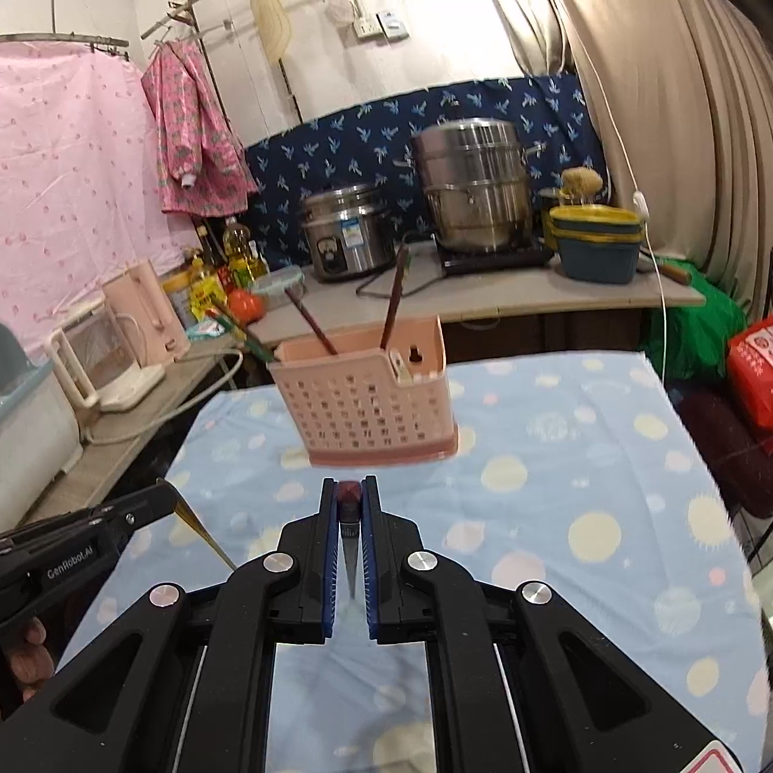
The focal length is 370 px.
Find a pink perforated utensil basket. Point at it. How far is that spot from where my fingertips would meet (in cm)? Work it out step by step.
Where the fingertips would meet: pixel (354, 501), depth ≈ 12.9 cm
Pink perforated utensil basket: pixel (353, 414), depth ≈ 39.7 cm
Forward = object depth - fingertip depth = 39.7 - 12.9 = 26.8 cm
Right of the fingertips ≈ 0.2 cm
Down from the fingertips ≈ -2.0 cm
Total distance = √(forward² + right² + down²) = √(26.8² + 0.2² + (-2.0)²) = 26.9 cm
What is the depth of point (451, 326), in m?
0.764
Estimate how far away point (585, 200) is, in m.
0.712
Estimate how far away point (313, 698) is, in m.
0.218
